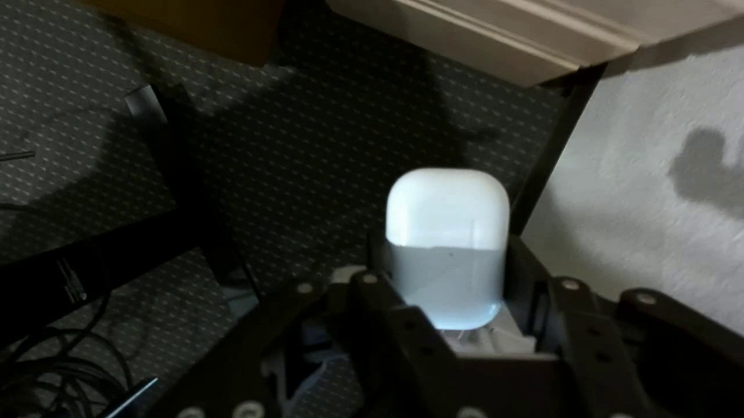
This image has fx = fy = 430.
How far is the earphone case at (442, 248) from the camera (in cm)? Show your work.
True size ≈ 4.3 cm
Opposite edges: (388, 246), (506, 251)
Size in pixels = √((506 - 388)² + (251 - 246)²) = 118 px
Distance from the camera = focal length · true size / size in pixels = 430 · 4.3 / 118 = 15.7 cm
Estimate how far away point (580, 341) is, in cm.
9.3
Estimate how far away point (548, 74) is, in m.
0.616
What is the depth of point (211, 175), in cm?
100.6
